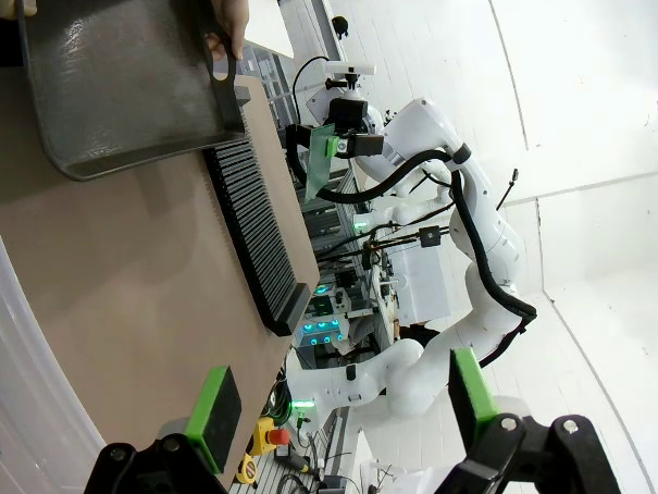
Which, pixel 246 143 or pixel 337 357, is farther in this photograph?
pixel 337 357

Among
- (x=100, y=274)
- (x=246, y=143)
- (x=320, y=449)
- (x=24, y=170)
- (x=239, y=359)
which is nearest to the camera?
(x=24, y=170)

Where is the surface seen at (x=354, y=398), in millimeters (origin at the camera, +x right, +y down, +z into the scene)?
(66, 398, 982)

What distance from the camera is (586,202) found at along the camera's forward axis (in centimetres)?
405.6

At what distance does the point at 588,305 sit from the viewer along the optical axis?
3.98m

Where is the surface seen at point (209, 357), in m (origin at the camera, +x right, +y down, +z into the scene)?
(-0.173, 0.159, 0.536)

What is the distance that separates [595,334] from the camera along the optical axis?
3488 millimetres

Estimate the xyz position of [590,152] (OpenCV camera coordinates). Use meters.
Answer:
(3.055, -1.118, 3.826)

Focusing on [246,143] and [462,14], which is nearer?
[246,143]

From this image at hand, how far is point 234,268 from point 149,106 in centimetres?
33.4

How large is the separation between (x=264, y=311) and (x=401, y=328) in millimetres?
2306

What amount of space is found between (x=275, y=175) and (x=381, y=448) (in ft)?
10.35

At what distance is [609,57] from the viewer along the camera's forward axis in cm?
333.7

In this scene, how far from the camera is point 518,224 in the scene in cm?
434.3

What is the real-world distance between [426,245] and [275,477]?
1.74 metres

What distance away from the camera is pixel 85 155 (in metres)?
0.31

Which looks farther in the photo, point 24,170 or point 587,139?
point 587,139

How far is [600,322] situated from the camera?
3619 millimetres

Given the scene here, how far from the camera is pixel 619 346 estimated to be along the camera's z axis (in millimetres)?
3155

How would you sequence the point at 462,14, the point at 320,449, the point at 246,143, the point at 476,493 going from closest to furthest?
the point at 476,493, the point at 246,143, the point at 320,449, the point at 462,14

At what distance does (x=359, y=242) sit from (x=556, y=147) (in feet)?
9.46

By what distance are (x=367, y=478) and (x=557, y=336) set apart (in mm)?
3418

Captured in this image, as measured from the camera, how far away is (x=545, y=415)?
9.435 ft
